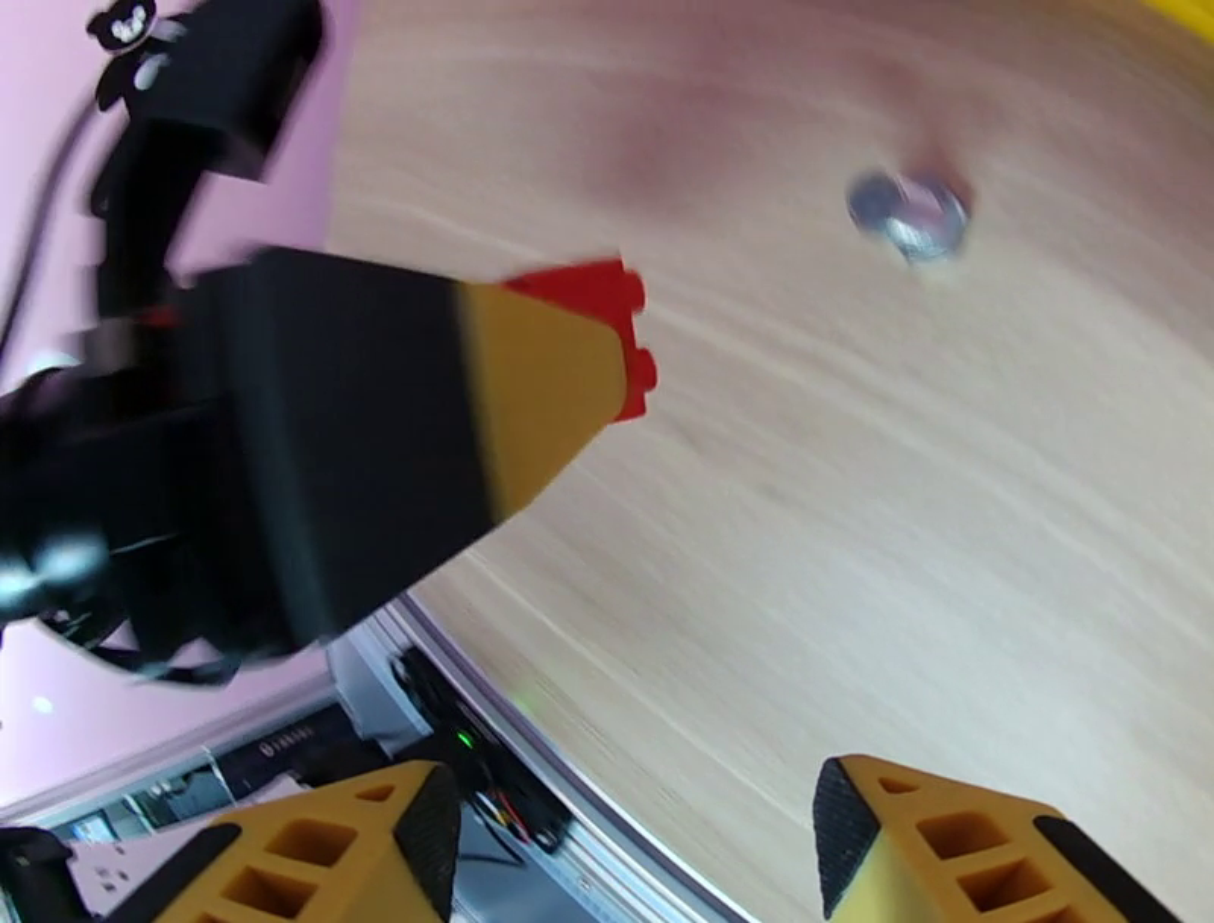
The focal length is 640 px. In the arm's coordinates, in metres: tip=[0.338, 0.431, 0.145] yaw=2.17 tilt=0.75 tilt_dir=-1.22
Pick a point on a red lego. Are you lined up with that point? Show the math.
Red lego: at (598, 292)
Going straight down, the gripper lands at: (924, 537)
Error right in the image: about -0.069 m
Error up in the image: about 0.071 m
Image right, in the arm's axes = (cos(yaw), sin(yaw)) = (cos(2.17), sin(2.17)) = (-0.564, 0.826)
Image up, in the arm's axes = (-sin(yaw), cos(yaw)) = (-0.826, -0.564)
Move = error right * image right + error up * image up = -0.069 * (-0.564, 0.826) + 0.071 * (-0.826, -0.564) = (-0.020, -0.097) m
Target = tip + move = (0.338, 0.431) + (-0.020, -0.097) = (0.318, 0.334) m
Length of the move = sqrt((-0.020)^2 + (-0.097)^2) = 0.099 m
Lined up (within 0.02 m)? 0.099 >= 0.02, so no
